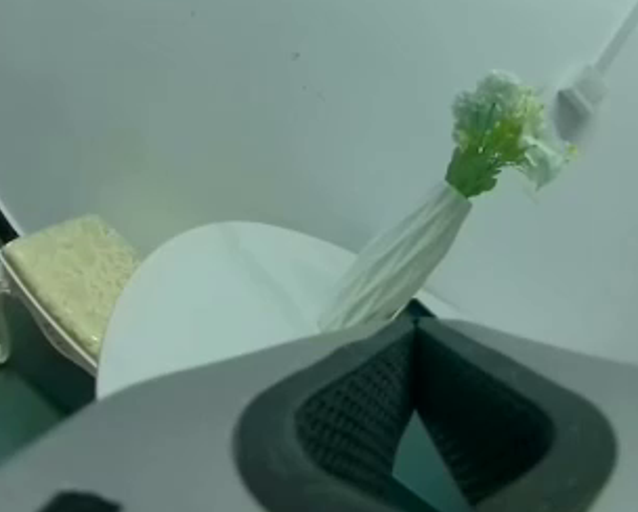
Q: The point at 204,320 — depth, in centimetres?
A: 28.2 centimetres
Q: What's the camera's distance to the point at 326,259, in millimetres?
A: 528 millimetres
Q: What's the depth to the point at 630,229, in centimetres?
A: 58.1 centimetres
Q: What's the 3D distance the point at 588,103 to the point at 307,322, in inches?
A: 27.1 inches
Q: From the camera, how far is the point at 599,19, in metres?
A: 0.394 metres
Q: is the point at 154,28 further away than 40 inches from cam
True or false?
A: False
